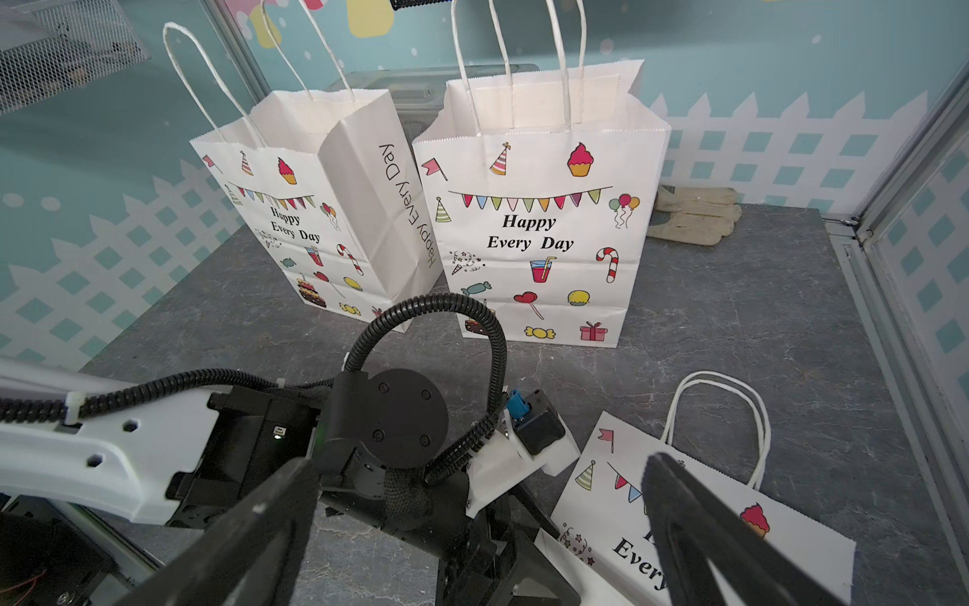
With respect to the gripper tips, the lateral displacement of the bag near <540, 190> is 5.4 centimetres to the right.
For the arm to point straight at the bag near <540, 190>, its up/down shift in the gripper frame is 2.8 centimetres up.
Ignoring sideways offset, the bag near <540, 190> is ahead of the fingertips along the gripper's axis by 25.2 centimetres.
